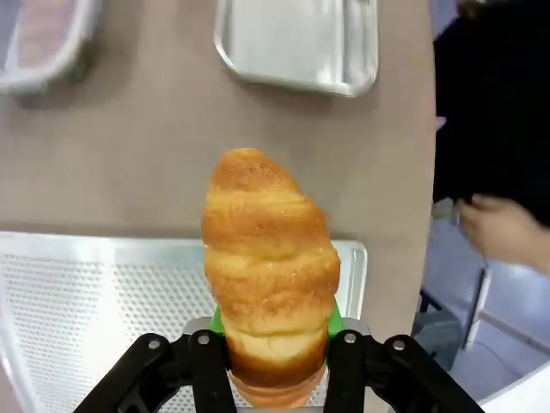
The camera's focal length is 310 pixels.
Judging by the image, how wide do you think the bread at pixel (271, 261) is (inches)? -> 1.8
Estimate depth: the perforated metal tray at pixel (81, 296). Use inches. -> 9.9
